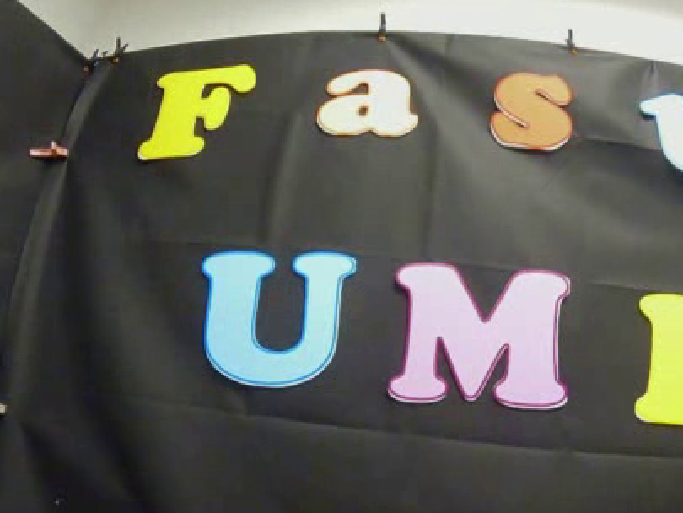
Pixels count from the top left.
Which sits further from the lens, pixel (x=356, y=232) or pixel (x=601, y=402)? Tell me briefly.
Pixel (x=356, y=232), by depth.
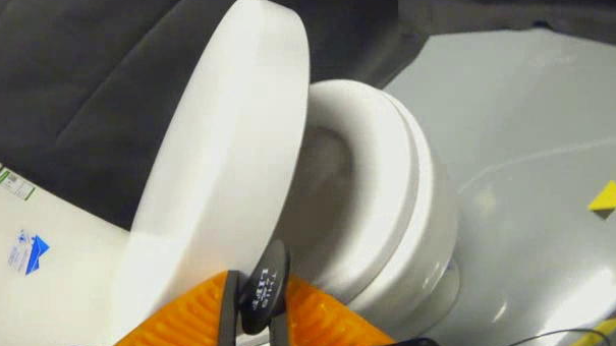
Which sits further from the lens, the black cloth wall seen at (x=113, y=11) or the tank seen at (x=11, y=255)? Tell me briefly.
The black cloth wall, by depth.
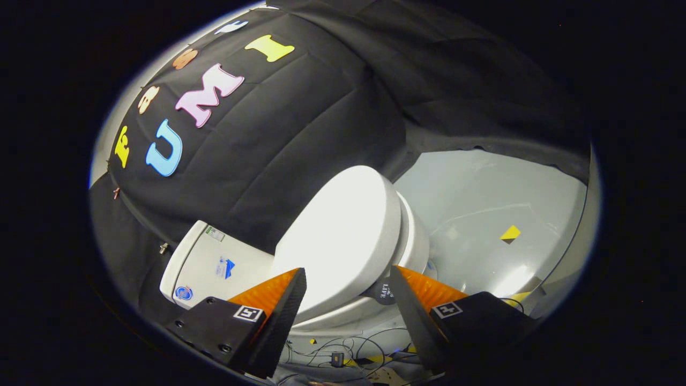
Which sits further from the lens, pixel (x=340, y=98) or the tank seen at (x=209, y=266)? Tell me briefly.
Pixel (x=340, y=98), by depth.
